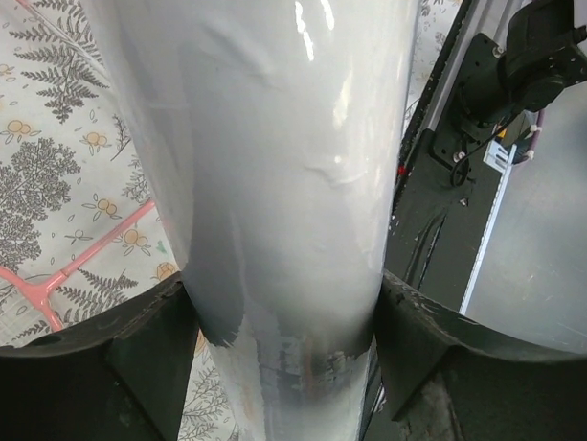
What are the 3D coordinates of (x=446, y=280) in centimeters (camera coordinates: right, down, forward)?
(17.3, 6.8, 42.1)

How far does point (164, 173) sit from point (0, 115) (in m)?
0.333

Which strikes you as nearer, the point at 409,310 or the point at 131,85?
the point at 131,85

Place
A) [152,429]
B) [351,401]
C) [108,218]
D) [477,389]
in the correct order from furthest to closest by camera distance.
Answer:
[108,218] → [351,401] → [152,429] → [477,389]

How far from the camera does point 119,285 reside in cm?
31.7

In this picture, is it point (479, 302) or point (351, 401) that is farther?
point (479, 302)

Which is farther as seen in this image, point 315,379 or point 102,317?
point 315,379

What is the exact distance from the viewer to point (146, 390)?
0.277 feet

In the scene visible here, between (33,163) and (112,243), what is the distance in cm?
9.3

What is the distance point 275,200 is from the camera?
7.2 centimetres

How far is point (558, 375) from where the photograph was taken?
44 mm

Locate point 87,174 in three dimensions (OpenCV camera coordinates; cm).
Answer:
(-18.0, -4.0, 32.4)

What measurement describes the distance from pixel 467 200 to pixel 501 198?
2.32 inches

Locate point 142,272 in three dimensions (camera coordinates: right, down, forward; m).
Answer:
(-0.133, 0.046, 0.325)

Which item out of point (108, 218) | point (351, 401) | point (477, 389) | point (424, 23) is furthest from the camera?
point (424, 23)

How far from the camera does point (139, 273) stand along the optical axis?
0.324 metres

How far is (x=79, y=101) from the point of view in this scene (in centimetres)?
33.2

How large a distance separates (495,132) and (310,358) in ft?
1.559

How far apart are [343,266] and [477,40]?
1.727 ft

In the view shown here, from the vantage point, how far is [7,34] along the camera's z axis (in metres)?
0.323

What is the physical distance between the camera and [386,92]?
0.230 ft

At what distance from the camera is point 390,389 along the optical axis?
4.47 inches

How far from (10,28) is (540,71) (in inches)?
18.93
